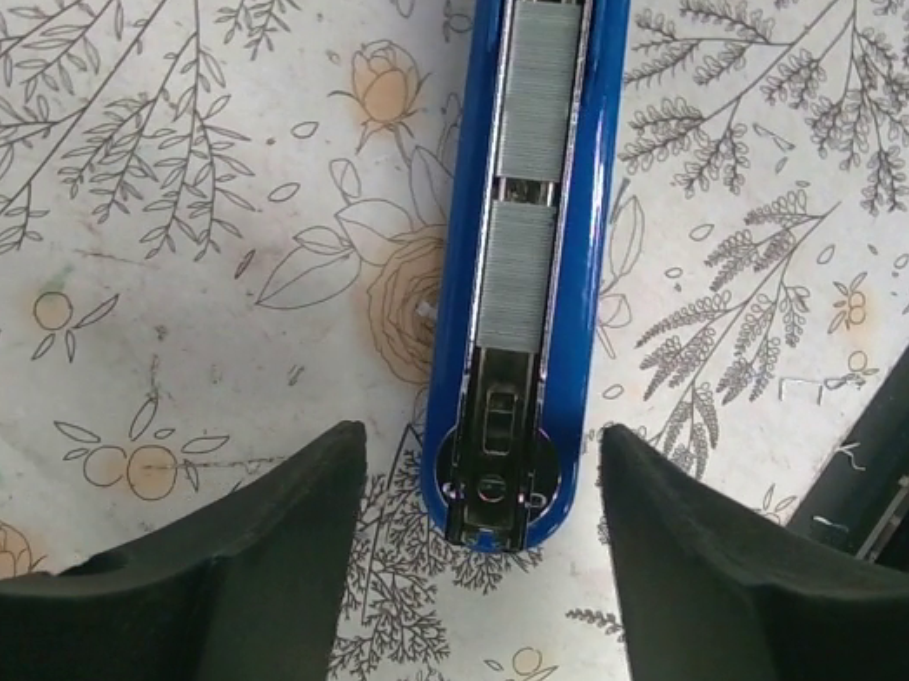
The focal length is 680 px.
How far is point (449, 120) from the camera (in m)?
0.163
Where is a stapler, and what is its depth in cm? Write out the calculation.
Pixel: (536, 153)
Opposite edges: (448, 226), (602, 244)
Apparent size = sqrt((602 - 448)**2 + (244 - 226)**2) = 155 px
Actual size ~ 3.4 cm
Distance = focal length * actual size / apparent size = 680 * 3.4 / 155 = 14.9 cm
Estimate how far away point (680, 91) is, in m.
0.173
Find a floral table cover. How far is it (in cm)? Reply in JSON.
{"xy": [197, 122], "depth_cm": 15.3}
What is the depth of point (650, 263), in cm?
17.4
